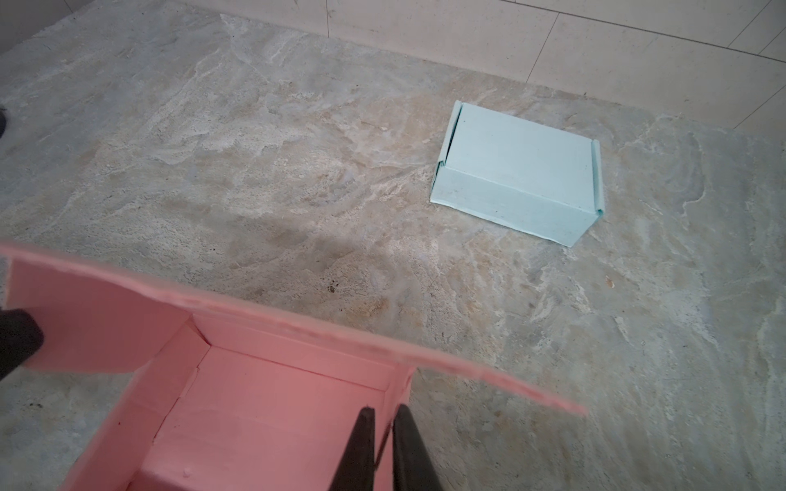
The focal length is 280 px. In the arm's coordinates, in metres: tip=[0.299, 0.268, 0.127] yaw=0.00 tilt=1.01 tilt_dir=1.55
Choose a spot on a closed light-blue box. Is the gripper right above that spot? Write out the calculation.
Closed light-blue box: pixel (519, 174)
Going straight down, the gripper lands at: (370, 433)
Error right in the image ~ 0.142 m
Error up in the image ~ 0.199 m
Image right, in the arm's axes = (cos(yaw), sin(yaw)) = (cos(0.00), sin(0.00)) = (1.000, 0.000)
Image up, in the arm's axes = (-sin(yaw), cos(yaw)) = (0.000, 1.000)
Move = error right * image right + error up * image up = 0.142 * (1.000, 0.000) + 0.199 * (0.000, 1.000) = (0.142, 0.199) m
Target = tip + move = (0.299, 0.268) + (0.142, 0.199) = (0.441, 0.467) m
Length of the move = sqrt(0.142**2 + 0.199**2) = 0.244 m
Lined up (within 0.02 m)? 0.244 >= 0.02, so no
